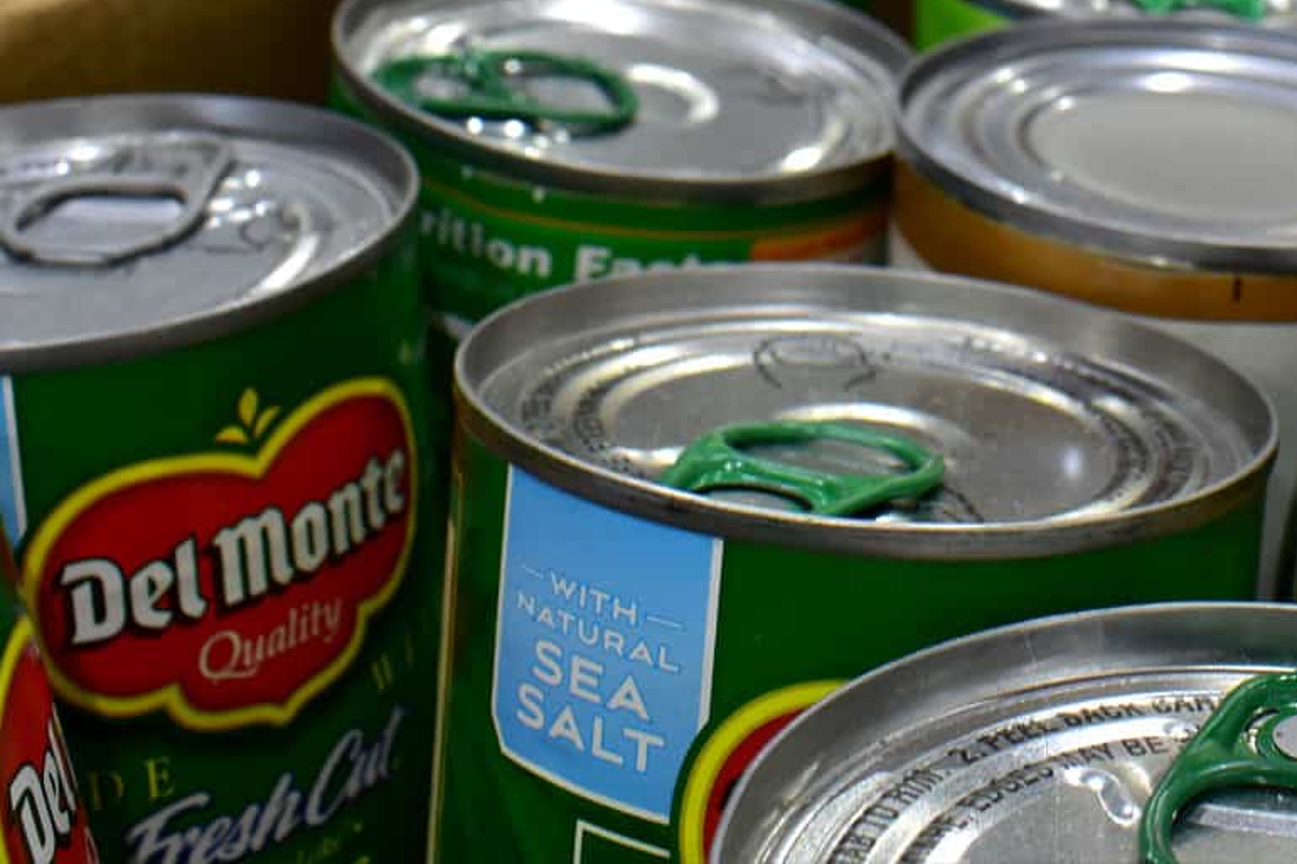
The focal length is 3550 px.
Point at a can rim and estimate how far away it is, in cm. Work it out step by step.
Position in the image: (870, 298)
Opposite edges: (455, 376), (1277, 442)
Size in pixels = sqrt((1277 - 455)^2 + (442 - 376)^2) = 825 px
True size ≈ 8.1 cm
Distance = focal length * true size / size in pixels = 3550 * 8.1 / 825 = 34.9 cm
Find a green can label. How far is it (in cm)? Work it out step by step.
Position in the image: (704, 652)
Opposite edges: (452, 709), (1260, 534)
Size in pixels = sqrt((1260 - 452)^2 + (709 - 534)^2) = 827 px
True size ≈ 7.5 cm
Distance = focal length * true size / size in pixels = 3550 * 7.5 / 827 = 32.2 cm
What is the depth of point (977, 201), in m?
0.387
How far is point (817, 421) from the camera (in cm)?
34.8
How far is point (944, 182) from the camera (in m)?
0.391
